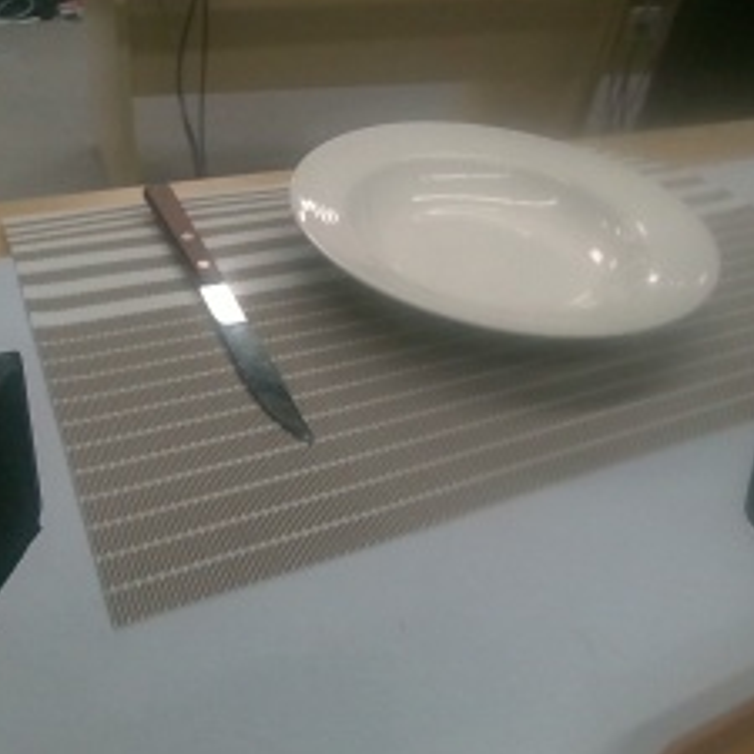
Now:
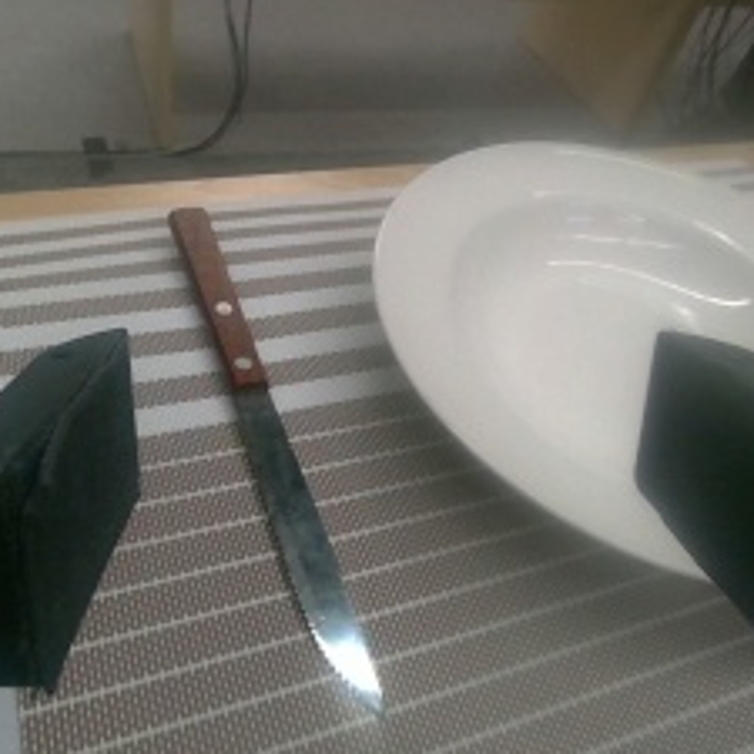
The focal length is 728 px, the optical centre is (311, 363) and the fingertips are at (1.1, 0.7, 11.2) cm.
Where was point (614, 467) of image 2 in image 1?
[474, 295]
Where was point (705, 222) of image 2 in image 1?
[541, 165]
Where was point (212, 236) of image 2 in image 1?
[176, 199]
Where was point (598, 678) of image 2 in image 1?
[466, 419]
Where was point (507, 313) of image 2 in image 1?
[400, 228]
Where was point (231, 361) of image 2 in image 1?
[195, 264]
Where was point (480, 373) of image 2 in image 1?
[377, 252]
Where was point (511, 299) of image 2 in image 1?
[402, 220]
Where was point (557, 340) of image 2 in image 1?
[438, 242]
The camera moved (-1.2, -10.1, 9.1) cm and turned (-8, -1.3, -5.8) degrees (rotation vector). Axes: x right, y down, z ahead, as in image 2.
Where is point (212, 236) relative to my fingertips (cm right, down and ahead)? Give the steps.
In image 1: (176, 199)
Lens distortion: small
Corrected for the turn = (176, 199) rotated by (8, 1.3, 5.8) degrees = (211, 76)
Parallax in y = 76 − 236 = -160 px
Pixels from centre = 76 − 363 = -287 px
Depth = (focal length × move down − pixels from centre × move ahead) ÷ parallax = (728 × (-10.1) − (-287) × 9.1) ÷ (-160) = (-7352.8 − (-2611.7)) ÷ (-160) = -4741.1 ÷ (-160) = 29.6 cm
Right of the camera = (x − centre x) × depth ÷ focal length = (212 − 311) × 29.6 ÷ 728 = -4.0 cm
Down from the camera = (y − centre y) × depth ÷ focal length = (236 − 363) × 29.6 ÷ 728 = -5.2 cm
Offset = (right, down, depth) − fingertips = (-4.0, -5.2, 29.6) − (1.1, 0.7, 11.2) = (-5.1, -5.9, 18.4) cm
If I closed now, would that point be between the fingertips? no
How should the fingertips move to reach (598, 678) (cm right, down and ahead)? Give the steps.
In image 1: (466, 419)
Lens distortion: small
Corrected for the turn = (466, 419) rotated by (8, 1.3, 5.8) degrees = (482, 334)
Parallax in y = 334 − 678 = -344 px
Pixels from centre = 334 − 363 = -29 px
Depth = (focal length × move down − pixels from centre × move ahead) ÷ parallax = (728 × (-10.1) − (-29) × 9.1) ÷ (-344) = (-7352.8 − (-263.9)) ÷ (-344) = -7088.9 ÷ (-344) = 20.6 cm
Right of the camera = (x − centre x) × depth ÷ focal length = (598 − 311) × 20.6 ÷ 728 = 8.1 cm
Down from the camera = (y − centre y) × depth ÷ focal length = (678 − 363) × 20.6 ÷ 728 = 8.9 cm
Offset = (right, down, depth) − fingertips = (8.1, 8.9, 20.6) − (1.1, 0.7, 11.2) = (7.0, 8.2, 9.4) cm
If I closed now, would that point be between the fingertips? no
